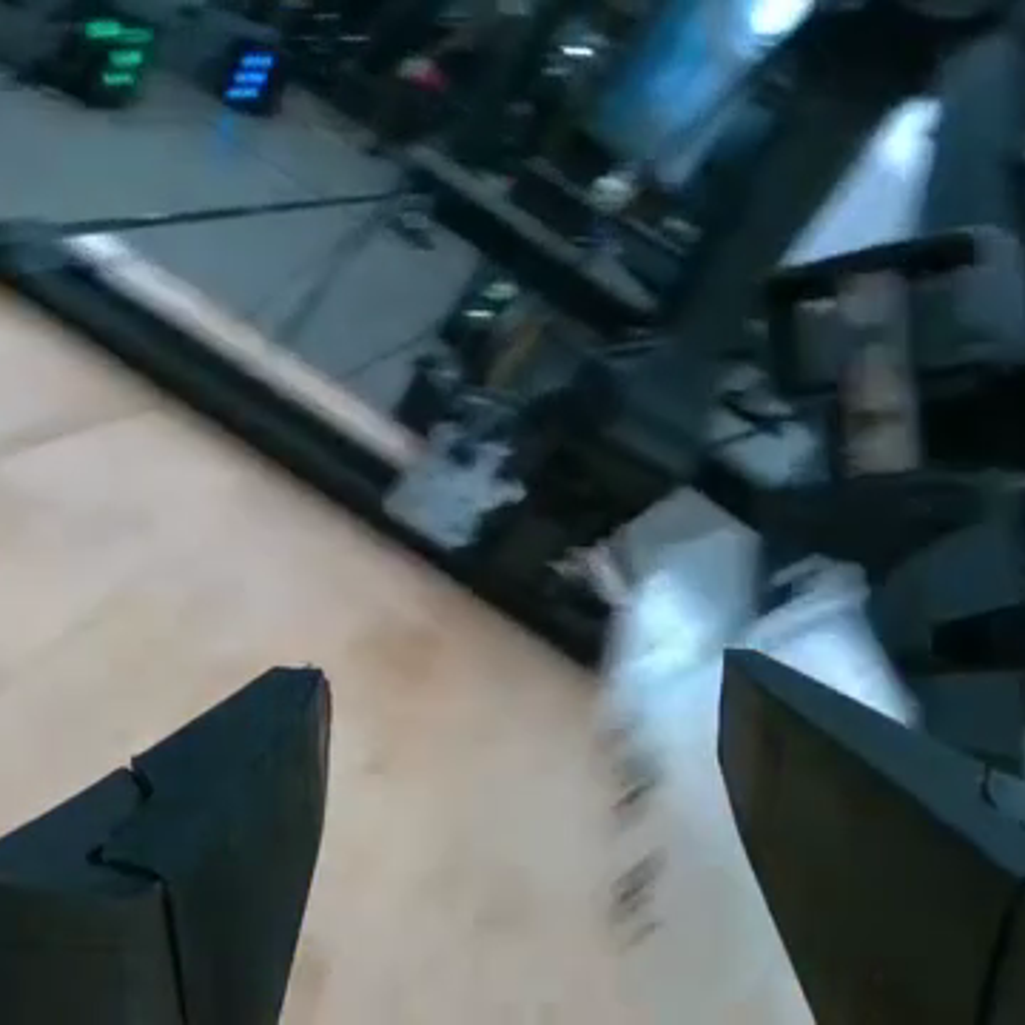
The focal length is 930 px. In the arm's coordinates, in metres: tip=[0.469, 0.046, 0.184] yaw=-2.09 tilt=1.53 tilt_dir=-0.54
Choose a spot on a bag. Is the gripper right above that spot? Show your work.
Bag: pixel (713, 616)
Spot straight below the gripper: below the image
Offset right in the image ≈ 0.062 m
Offset up in the image ≈ 0.086 m
Image right, in the arm's axes = (cos(yaw), sin(yaw)) = (cos(-2.09), sin(-2.09)) = (-0.496, -0.868)
Image up, in the arm's axes = (-sin(yaw), cos(yaw)) = (0.868, -0.496)
Move = offset right × image right + offset up × image up = 0.062 × (-0.496, -0.868) + 0.086 × (0.868, -0.496) = (0.044, -0.096) m
Target = tip + move = (0.469, 0.046) + (0.044, -0.096) = (0.513, -0.050) m
Distance to move = √(0.044² + (-0.096)²) = 0.106 m
Lined up (within 0.02 m)? 0.106 ≥ 0.02, so no
